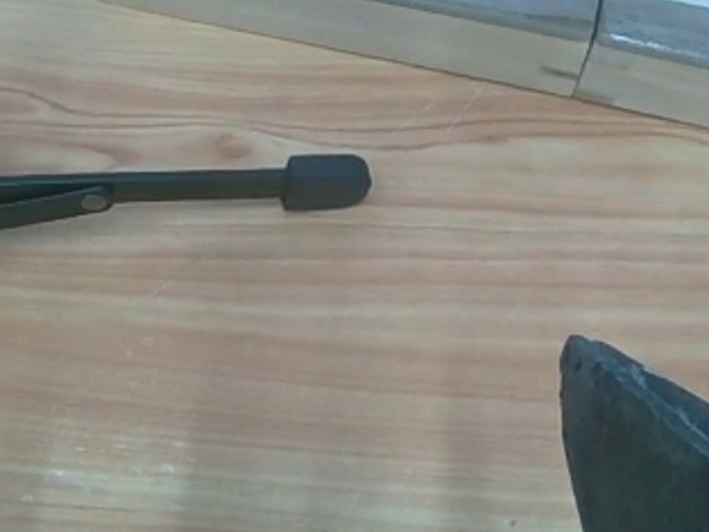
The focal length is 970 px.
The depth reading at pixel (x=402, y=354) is 23.3 cm.
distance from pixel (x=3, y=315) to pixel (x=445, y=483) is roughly 11.2 cm
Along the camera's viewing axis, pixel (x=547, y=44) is 25.8 cm out.
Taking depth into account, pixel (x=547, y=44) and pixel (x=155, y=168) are 10.9 cm apart.
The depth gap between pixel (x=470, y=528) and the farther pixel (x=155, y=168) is 4.1 cm.
